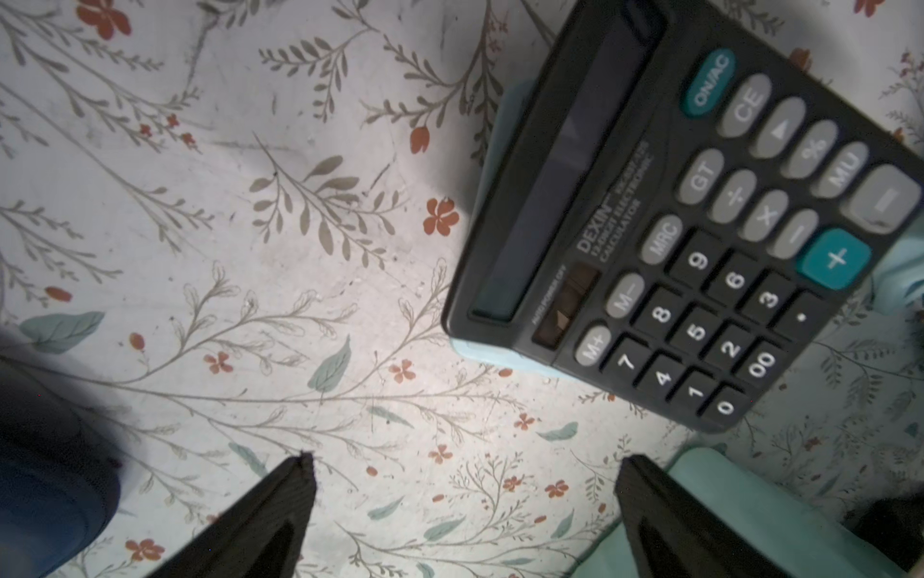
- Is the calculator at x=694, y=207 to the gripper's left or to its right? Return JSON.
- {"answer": "right"}
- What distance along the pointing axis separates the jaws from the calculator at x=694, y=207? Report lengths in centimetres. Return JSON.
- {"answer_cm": 4.8}
